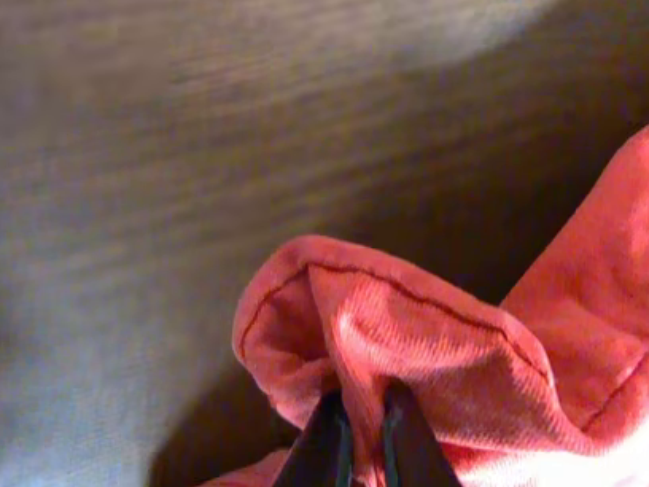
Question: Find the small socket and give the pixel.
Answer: I don't see a small socket.

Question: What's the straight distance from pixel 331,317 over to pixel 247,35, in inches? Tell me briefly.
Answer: It's about 3.2 inches.

